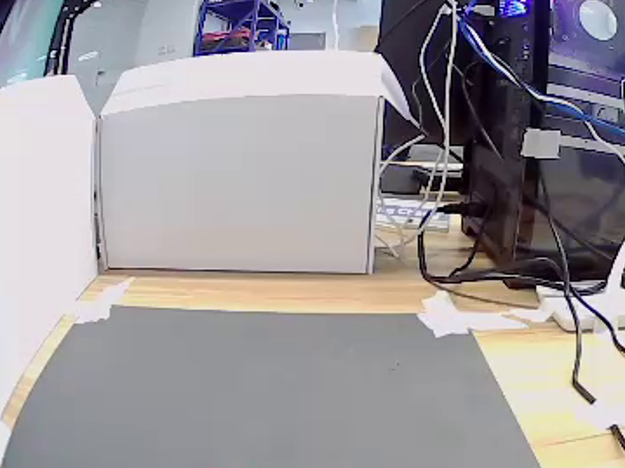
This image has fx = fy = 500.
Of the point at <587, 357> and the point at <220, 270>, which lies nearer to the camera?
The point at <587, 357>.
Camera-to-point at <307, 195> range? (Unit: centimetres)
51.4 cm.
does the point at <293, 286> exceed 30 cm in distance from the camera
Yes.
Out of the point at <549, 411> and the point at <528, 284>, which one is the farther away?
The point at <528, 284>.
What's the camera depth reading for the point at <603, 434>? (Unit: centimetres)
25.7 cm.
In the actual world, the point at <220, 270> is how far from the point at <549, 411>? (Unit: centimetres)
38.1 cm.
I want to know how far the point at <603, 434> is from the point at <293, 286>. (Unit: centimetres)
33.9 cm.
